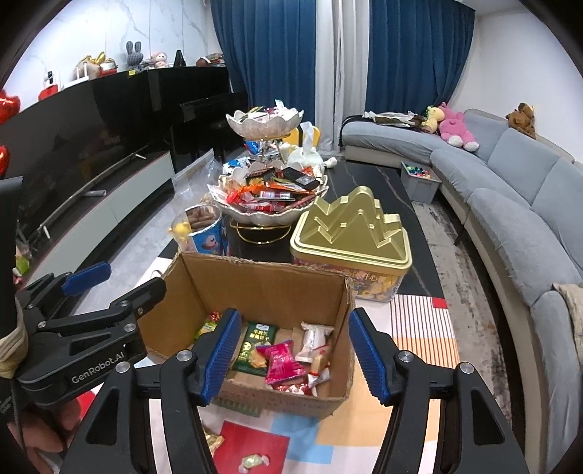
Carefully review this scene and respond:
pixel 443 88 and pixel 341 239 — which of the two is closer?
pixel 341 239

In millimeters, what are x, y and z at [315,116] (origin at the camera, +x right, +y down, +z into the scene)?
(226, -1459, 2130)

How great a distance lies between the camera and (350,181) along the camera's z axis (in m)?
0.781

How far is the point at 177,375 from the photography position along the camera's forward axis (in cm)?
6.1

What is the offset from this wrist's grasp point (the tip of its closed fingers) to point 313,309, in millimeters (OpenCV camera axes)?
(25, 43, 171)

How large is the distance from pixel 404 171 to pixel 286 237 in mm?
1384

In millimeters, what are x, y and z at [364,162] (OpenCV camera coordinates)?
(577, -736, 1698)

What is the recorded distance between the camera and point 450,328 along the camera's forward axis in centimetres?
33.7

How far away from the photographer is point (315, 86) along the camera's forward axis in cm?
190.7

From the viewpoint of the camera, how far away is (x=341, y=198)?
1.138 feet

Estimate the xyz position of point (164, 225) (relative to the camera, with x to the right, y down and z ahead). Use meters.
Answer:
(-0.861, -0.166, 1.304)

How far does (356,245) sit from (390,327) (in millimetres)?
161

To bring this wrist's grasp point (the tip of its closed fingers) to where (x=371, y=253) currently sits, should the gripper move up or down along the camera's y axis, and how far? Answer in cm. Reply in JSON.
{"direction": "up", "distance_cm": 3.2}

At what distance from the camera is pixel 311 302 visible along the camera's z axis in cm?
29.0

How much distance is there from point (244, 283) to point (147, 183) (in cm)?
140.3

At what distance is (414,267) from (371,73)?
2.359 metres

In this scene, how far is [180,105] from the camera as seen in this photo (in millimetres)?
1169

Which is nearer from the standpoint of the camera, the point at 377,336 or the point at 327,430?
the point at 377,336

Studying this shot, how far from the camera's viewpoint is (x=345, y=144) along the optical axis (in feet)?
5.365

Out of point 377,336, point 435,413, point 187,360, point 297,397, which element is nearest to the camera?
point 187,360

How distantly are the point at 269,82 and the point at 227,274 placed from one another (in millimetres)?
2491

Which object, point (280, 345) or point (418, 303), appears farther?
point (418, 303)

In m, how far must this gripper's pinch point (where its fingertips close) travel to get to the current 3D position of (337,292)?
0.150

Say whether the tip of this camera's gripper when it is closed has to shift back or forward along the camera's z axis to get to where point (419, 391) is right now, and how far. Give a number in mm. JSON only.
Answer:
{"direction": "back", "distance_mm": 74}

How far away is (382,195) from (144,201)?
1427 mm

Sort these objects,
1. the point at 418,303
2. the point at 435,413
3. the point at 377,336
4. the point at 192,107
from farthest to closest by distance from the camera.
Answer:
the point at 192,107, the point at 418,303, the point at 435,413, the point at 377,336

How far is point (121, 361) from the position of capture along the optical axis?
0.259 ft
